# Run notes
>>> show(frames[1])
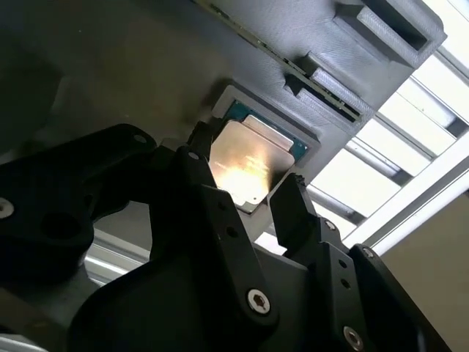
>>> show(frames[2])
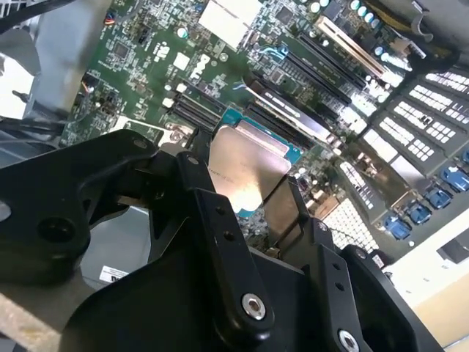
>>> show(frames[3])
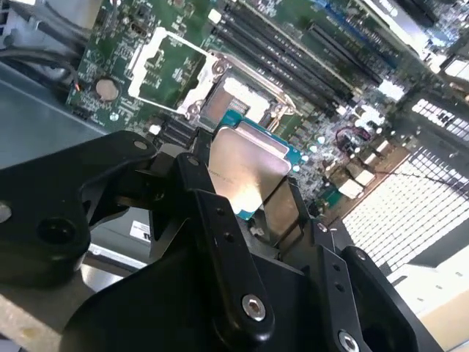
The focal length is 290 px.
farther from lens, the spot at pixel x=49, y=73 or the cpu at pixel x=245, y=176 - the spot at pixel x=49, y=73
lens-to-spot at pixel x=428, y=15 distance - 252 mm
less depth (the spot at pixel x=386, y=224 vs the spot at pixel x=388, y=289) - the spot at pixel x=388, y=289
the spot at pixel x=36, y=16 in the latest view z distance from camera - 255 mm
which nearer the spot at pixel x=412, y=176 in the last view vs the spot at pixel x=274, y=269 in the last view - the spot at pixel x=274, y=269 in the last view
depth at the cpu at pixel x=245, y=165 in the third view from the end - 153 mm
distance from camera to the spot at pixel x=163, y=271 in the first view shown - 69 mm
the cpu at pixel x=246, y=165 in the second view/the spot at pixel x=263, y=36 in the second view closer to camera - the cpu at pixel x=246, y=165 in the second view
